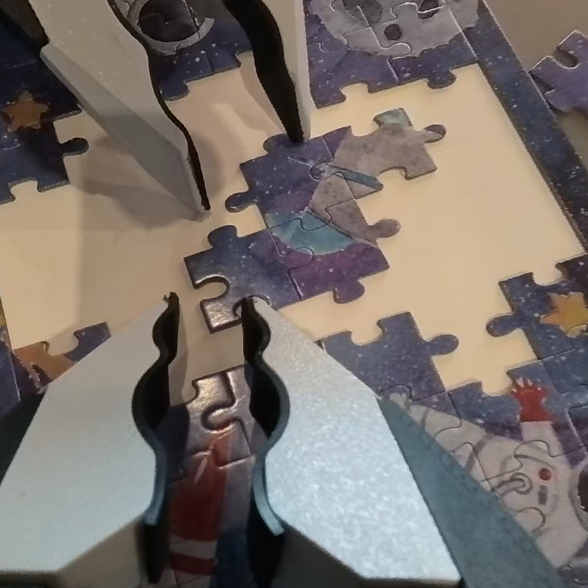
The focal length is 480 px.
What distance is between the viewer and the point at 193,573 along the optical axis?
0.409ft

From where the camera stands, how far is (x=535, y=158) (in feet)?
0.625

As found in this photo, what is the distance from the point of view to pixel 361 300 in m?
0.163

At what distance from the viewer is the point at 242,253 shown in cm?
16.3

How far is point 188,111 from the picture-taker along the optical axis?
0.180m

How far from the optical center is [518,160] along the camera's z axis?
190mm

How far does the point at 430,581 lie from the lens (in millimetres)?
63

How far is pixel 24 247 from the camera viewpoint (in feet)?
0.501

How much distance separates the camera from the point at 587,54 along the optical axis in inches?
8.25

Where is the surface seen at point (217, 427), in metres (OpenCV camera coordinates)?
(-0.025, 0.042, 0.140)
